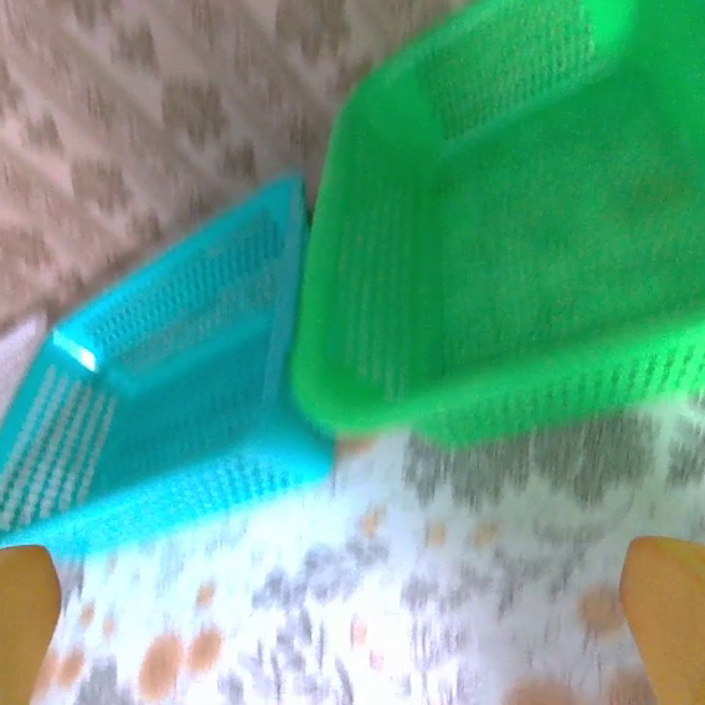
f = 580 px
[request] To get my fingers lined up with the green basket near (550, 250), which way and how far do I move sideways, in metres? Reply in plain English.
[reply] The side offset from the fingertips to the green basket near (550, 250) works out to 0.147 metres right.
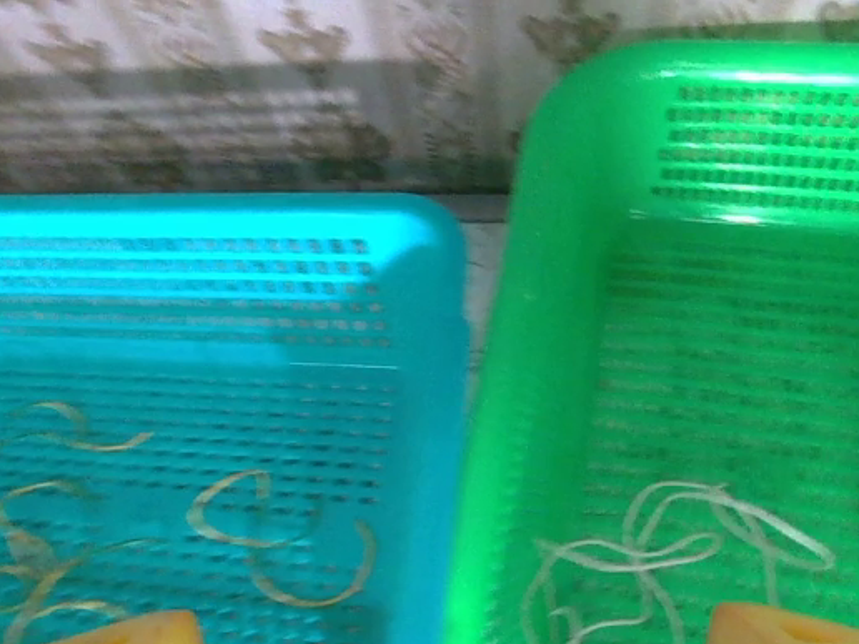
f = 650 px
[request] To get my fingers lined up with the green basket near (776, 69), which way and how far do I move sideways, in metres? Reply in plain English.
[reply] The side offset from the fingertips to the green basket near (776, 69) works out to 0.157 metres right.
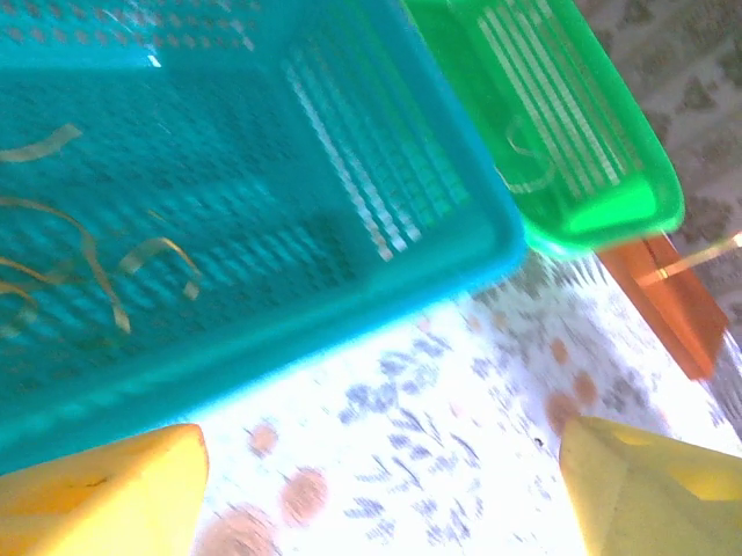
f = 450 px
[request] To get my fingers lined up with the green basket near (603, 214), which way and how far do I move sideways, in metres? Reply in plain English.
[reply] The side offset from the fingertips to the green basket near (603, 214) works out to 0.223 metres right.
